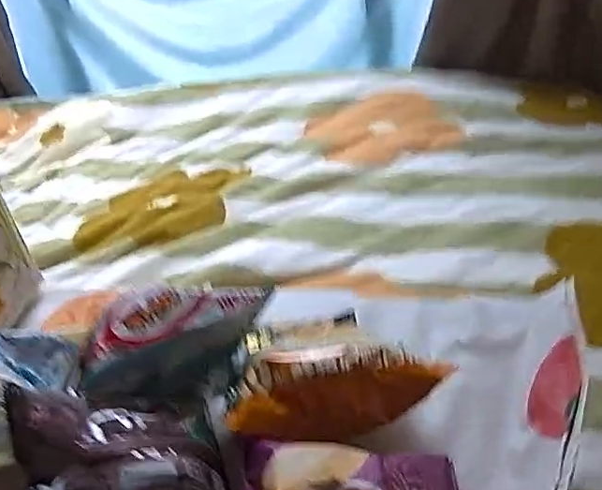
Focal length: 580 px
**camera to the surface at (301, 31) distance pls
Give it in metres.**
1.49 m.

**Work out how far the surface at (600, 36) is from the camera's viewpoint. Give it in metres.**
1.18 m.

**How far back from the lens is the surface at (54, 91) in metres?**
1.65 m.

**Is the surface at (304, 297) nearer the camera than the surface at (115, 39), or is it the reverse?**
The surface at (304, 297).

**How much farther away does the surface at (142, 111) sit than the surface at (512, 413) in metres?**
0.91 m.

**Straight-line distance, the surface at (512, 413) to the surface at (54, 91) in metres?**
1.71 m.

